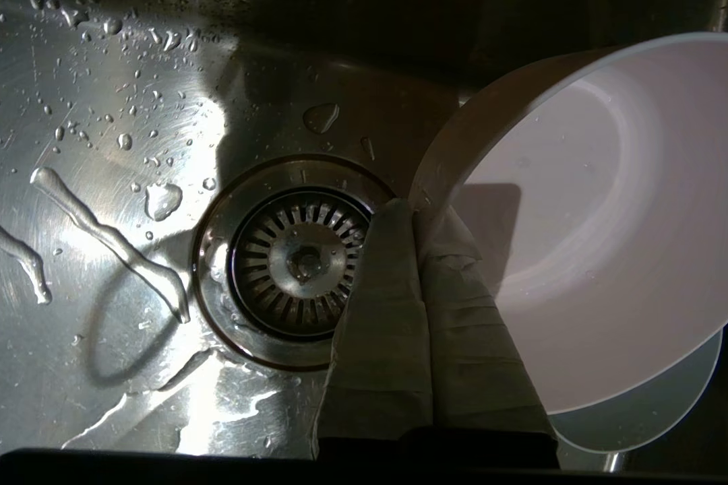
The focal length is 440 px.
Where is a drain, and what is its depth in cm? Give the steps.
Position in the image: (296, 254)
Opposite edges: (276, 332), (312, 190)
Size in pixels = √((312 - 276)² + (332 - 190)²) = 146 px
True size ≈ 7.9 cm
Distance from the camera = focal length · true size / size in pixels = 440 · 7.9 / 146 = 23.8 cm
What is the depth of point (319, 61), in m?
0.22
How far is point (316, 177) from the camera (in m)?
0.23
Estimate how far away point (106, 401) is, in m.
0.22
